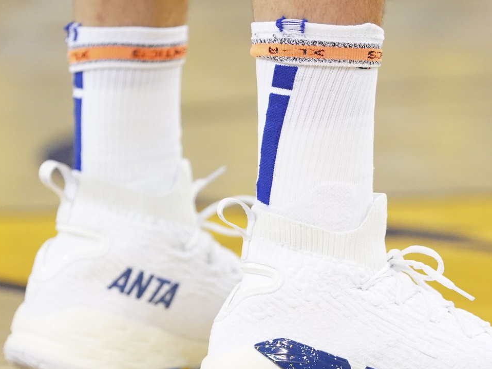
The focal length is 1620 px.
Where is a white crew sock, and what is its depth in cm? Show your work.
Location: (316, 118)
Opposite edges: (313, 24), (319, 226)
Size in pixels = √((319 − 313)² + (226 − 24)²) = 202 px
Actual size ≈ 14.8 cm
Distance from the camera = focal length × actual size / size in pixels = 1620 × 14.8 / 202 = 118.7 cm
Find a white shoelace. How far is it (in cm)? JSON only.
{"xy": [429, 290], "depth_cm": 123.4}
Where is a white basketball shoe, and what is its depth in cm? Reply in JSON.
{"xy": [375, 342], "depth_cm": 118.4}
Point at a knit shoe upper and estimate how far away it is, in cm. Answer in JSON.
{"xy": [121, 284], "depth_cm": 136.1}
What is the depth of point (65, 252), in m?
1.350
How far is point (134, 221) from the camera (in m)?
1.372
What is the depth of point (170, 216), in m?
1.396
